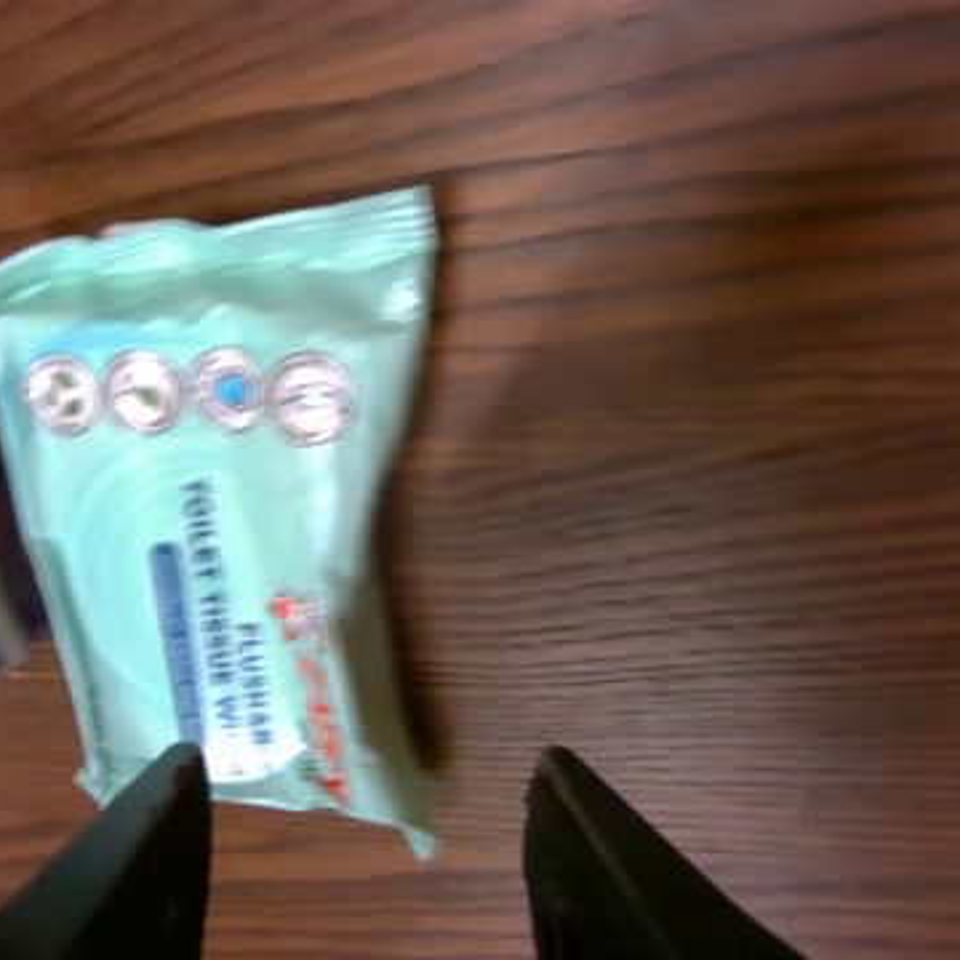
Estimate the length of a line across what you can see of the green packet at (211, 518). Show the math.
True size ≈ 10.4 cm
Opposite edges: (174, 222), (248, 801)
Size in pixels = √((248 − 174)² + (801 − 222)²) = 584 px
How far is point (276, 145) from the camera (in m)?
0.15
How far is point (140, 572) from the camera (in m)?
0.14
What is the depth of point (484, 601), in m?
0.17
